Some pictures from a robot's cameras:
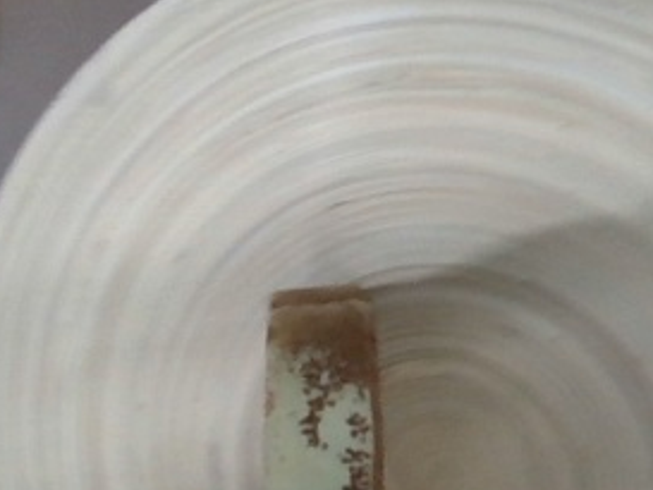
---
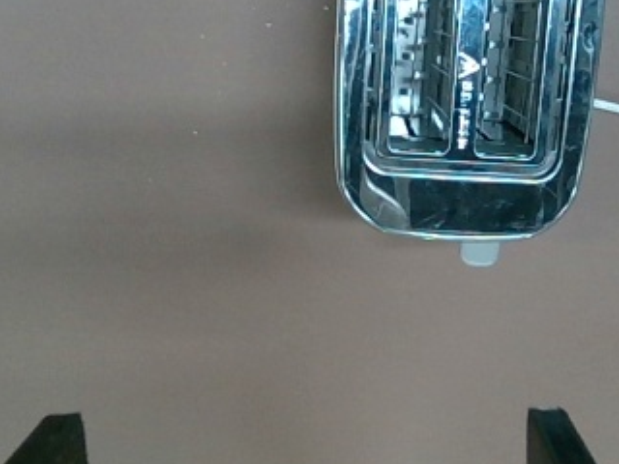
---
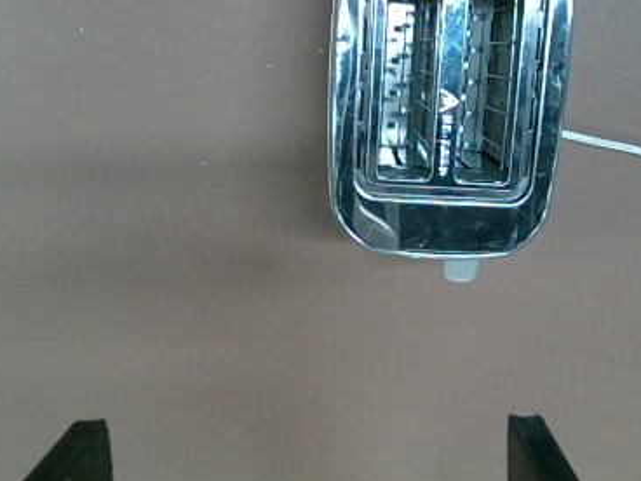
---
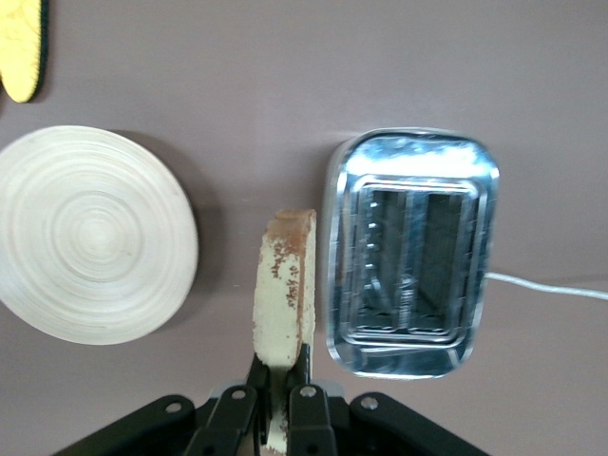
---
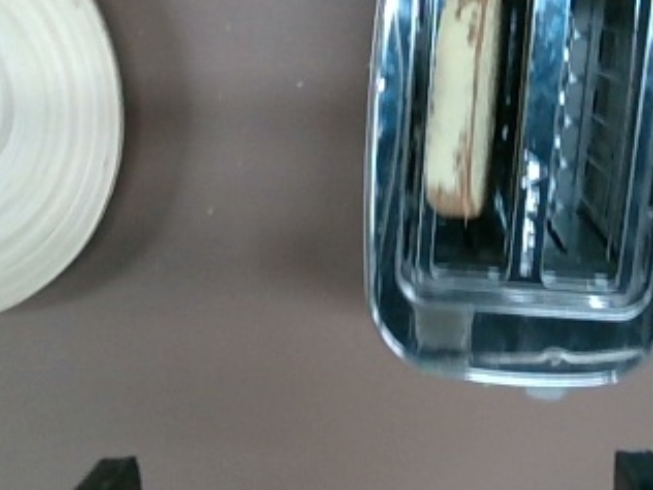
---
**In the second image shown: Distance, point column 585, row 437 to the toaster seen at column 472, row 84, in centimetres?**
about 40.8cm

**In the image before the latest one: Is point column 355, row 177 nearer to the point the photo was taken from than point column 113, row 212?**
yes

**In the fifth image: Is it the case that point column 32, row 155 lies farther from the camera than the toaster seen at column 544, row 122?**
yes

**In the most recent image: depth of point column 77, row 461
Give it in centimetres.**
about 64.4cm

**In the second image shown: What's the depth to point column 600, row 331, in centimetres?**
about 65.9cm

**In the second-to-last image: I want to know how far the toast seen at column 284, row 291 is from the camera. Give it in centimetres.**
about 13.0cm

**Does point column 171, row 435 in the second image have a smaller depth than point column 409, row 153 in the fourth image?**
no

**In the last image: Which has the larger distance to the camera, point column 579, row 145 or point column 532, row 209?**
point column 579, row 145

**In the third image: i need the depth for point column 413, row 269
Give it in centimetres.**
about 65.0cm

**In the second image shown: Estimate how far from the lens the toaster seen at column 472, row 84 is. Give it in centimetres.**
about 43.0cm

